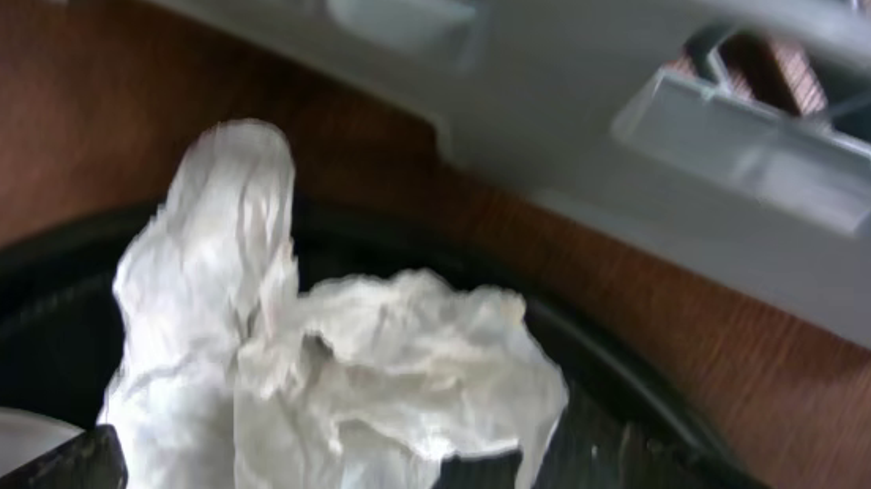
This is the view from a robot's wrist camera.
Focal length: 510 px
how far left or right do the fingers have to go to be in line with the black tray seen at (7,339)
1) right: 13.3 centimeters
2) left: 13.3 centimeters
2
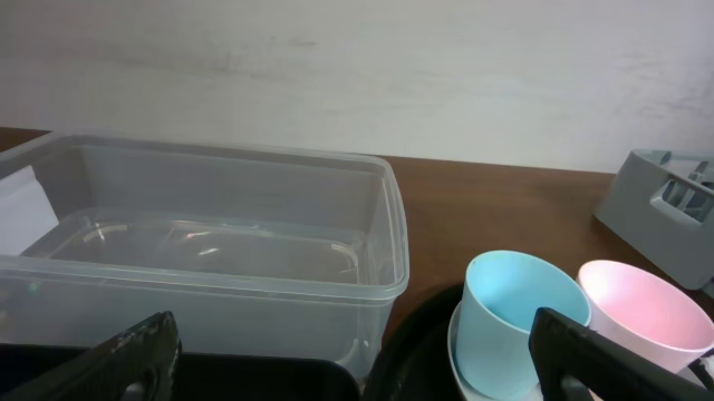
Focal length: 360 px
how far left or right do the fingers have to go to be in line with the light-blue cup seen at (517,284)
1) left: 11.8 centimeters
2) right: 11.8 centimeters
2
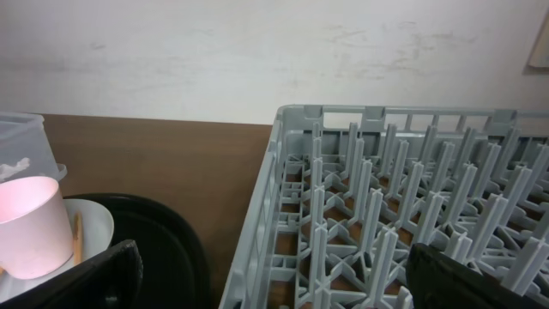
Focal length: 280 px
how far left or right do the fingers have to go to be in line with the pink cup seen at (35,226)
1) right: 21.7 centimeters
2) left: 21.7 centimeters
2
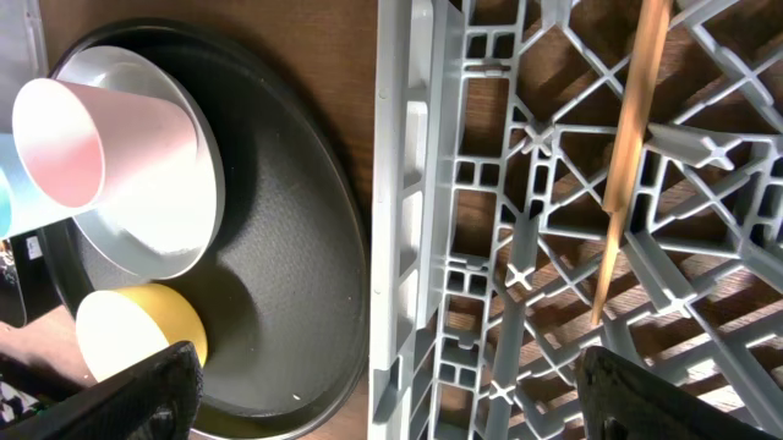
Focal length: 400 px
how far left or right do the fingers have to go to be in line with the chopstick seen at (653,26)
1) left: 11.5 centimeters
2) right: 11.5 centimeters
2
